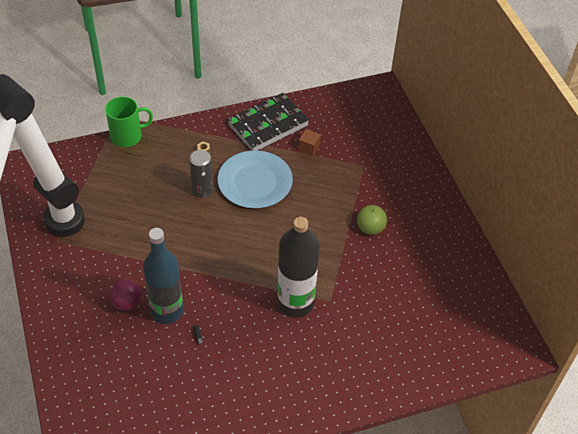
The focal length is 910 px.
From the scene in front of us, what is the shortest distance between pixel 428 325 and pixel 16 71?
7.264 ft

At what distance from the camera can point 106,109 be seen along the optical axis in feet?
7.816

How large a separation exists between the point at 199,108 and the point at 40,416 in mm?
1793

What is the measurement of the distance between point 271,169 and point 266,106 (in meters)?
0.214

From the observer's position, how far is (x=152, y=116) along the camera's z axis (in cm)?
243.5

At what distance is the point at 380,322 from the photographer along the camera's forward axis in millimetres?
2134

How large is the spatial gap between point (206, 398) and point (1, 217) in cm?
149.4

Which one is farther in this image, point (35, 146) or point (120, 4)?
point (120, 4)

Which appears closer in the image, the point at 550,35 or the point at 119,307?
the point at 119,307

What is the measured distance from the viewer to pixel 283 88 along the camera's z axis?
3.613 meters

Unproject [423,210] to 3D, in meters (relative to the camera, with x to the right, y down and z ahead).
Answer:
(0.346, -0.016, 2.342)

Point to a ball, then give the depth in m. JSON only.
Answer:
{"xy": [125, 294], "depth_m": 2.082}

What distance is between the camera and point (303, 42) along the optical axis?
378.3cm

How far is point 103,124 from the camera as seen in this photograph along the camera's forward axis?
11.377 ft

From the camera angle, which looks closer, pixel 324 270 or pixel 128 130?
pixel 324 270

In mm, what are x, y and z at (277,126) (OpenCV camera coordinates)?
(-30, -244, 2475)

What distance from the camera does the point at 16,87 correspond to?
1869mm

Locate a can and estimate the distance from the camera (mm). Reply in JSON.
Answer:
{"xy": [201, 173], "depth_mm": 2265}

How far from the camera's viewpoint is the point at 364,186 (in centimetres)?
238.6
